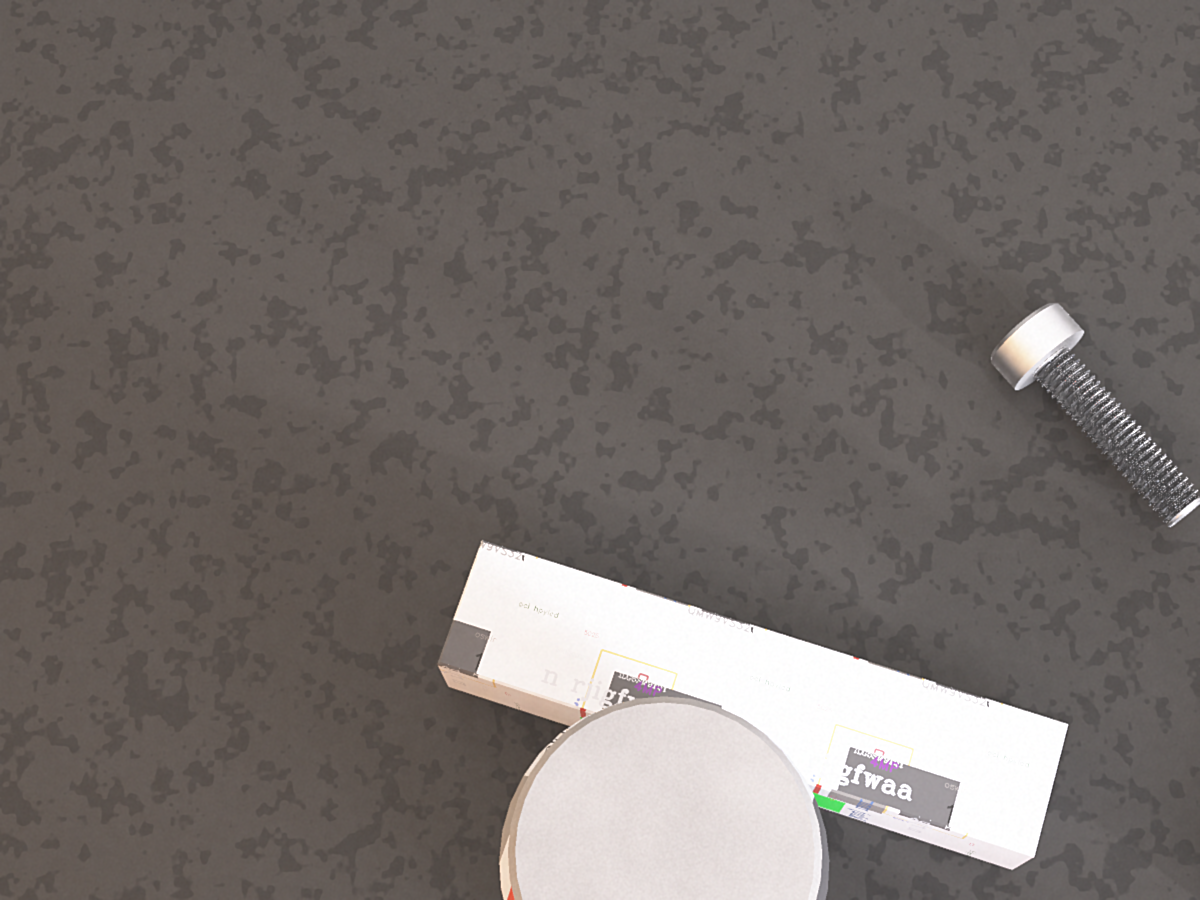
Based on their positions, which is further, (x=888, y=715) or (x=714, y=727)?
(x=888, y=715)

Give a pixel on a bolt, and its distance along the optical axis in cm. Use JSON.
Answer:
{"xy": [1090, 405], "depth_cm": 64.8}

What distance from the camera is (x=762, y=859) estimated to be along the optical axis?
18.75 inches

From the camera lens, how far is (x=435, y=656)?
2.117ft

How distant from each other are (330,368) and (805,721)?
0.698ft

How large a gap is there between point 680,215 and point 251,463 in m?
0.178

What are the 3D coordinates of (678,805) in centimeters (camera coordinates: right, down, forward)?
(2.0, 8.9, 48.1)

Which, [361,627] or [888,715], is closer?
[888,715]

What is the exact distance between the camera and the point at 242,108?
71.3cm

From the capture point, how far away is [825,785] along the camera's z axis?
1.939ft

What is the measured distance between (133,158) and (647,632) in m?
0.270

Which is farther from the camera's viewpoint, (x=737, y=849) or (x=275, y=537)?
(x=275, y=537)

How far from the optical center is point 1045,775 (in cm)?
59.0

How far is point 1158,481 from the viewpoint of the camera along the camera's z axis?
637 mm

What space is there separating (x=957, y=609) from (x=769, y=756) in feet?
0.595

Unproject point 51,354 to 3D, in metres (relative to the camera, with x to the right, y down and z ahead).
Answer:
(-0.196, -0.034, 0.683)

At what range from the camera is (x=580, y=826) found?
1.574ft

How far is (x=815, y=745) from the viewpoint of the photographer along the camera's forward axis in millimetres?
595
